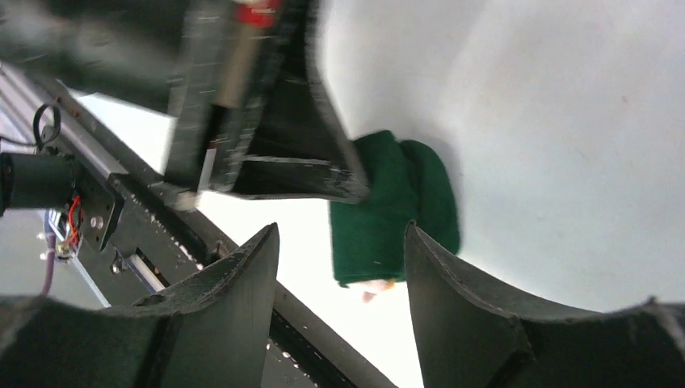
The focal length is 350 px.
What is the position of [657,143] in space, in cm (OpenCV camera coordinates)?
(14.4, -2.3, 15.8)

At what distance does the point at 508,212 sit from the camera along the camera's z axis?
0.188m

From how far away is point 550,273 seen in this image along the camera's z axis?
0.582 feet

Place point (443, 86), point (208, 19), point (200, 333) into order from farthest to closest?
point (443, 86), point (208, 19), point (200, 333)

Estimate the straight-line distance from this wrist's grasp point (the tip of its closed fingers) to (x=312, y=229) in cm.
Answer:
10.5

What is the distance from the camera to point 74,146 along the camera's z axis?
415 mm

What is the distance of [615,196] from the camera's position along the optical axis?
0.542ft

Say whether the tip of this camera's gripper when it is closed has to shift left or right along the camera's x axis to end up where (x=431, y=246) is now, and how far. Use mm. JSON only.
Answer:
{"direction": "right", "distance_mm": 31}

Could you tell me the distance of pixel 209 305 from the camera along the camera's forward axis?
7.1 centimetres

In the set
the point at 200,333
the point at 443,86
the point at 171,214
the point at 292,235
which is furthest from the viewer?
the point at 171,214

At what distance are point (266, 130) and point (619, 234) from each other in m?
0.172

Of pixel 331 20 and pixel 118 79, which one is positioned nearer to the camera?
pixel 118 79

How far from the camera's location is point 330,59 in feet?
0.811

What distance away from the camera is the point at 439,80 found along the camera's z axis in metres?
0.209

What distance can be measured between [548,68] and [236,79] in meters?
0.160

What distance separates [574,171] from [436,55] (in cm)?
10.1

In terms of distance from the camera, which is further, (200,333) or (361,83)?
(361,83)

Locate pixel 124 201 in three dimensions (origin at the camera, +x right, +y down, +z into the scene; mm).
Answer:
(-233, 8, 364)

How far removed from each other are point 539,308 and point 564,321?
0.030 m

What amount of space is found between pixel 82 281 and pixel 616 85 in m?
0.524

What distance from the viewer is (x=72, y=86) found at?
119mm

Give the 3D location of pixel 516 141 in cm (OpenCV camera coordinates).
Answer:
(9.2, -2.9, 18.7)

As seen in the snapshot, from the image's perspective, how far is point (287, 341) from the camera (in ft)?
0.865

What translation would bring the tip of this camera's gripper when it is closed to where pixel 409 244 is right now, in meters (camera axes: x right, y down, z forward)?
(0.027, 0.003, -0.013)

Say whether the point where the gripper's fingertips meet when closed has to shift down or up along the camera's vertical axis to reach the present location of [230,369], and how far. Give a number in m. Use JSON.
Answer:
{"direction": "down", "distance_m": 0.025}

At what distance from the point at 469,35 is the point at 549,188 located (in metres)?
0.098
